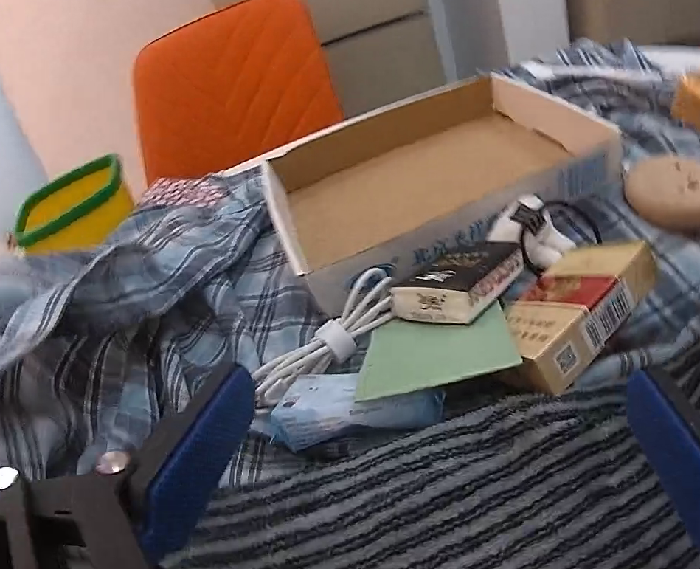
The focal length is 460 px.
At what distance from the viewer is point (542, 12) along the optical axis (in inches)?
42.96

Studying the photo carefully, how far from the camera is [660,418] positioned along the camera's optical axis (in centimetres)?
7.9

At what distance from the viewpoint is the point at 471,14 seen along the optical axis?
1255 mm

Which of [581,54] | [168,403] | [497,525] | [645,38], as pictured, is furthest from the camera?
[645,38]

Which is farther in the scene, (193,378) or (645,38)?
(645,38)

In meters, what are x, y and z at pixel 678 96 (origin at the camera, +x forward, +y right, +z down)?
(0.149, 0.143, -0.082)

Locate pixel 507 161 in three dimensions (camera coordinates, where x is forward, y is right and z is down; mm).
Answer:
(343, 126, -99)

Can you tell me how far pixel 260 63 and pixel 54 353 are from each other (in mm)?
551

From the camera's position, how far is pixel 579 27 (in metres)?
1.20

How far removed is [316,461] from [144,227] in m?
0.30

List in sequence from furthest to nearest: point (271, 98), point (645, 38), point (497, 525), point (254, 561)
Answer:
point (645, 38), point (271, 98), point (254, 561), point (497, 525)

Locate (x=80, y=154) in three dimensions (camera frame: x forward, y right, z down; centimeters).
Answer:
(146.7, -105.7, -44.9)

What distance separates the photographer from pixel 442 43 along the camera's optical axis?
1.53 metres

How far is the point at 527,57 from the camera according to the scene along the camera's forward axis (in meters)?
1.18

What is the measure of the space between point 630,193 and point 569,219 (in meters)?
0.05

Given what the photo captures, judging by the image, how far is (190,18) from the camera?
50.50 inches

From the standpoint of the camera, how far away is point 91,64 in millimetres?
1282

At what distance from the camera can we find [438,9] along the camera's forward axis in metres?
1.44

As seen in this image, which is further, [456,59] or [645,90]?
[456,59]

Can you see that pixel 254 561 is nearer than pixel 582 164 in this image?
Yes

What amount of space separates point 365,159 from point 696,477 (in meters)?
0.38

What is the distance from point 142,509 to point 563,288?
19.0 cm

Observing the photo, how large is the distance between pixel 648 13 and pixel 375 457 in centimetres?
170.8
